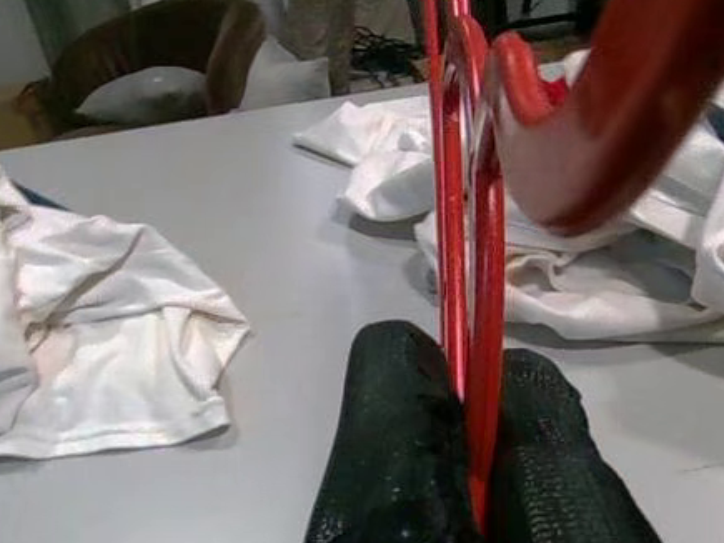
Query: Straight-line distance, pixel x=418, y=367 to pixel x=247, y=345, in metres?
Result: 0.289 meters.
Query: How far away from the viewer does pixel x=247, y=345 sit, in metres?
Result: 0.357 meters.
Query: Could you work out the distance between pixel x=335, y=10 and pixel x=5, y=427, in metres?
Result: 1.171 meters.
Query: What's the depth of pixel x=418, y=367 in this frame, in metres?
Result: 0.077 meters.
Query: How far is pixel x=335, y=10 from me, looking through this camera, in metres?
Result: 1.325 meters.
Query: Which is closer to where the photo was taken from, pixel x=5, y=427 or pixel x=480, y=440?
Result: Pixel x=480, y=440.
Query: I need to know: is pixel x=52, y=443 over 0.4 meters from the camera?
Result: No.
